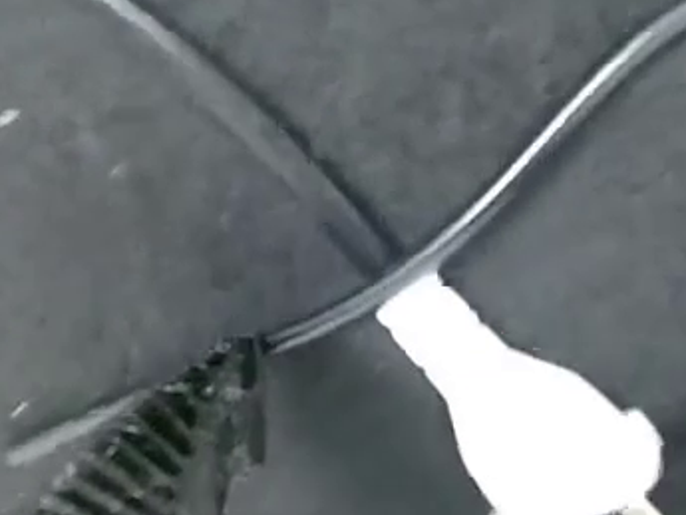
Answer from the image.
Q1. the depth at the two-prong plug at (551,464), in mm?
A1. about 124 mm

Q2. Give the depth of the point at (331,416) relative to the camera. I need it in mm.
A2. about 130 mm

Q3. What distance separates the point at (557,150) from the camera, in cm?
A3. about 11 cm

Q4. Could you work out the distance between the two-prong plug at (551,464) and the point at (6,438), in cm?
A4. about 8 cm

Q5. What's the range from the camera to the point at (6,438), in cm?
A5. about 14 cm

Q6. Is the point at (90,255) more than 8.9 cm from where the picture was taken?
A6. yes

